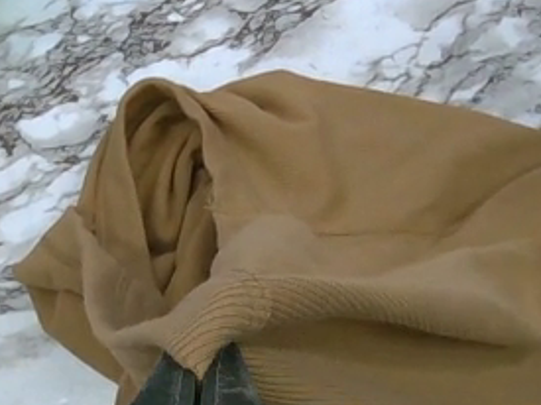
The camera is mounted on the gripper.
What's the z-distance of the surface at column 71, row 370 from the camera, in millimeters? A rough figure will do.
about 347 millimeters
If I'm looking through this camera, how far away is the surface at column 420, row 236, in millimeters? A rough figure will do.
about 357 millimeters
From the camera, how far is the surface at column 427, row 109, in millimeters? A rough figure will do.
about 373 millimeters
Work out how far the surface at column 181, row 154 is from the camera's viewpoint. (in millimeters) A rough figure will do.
about 348 millimeters
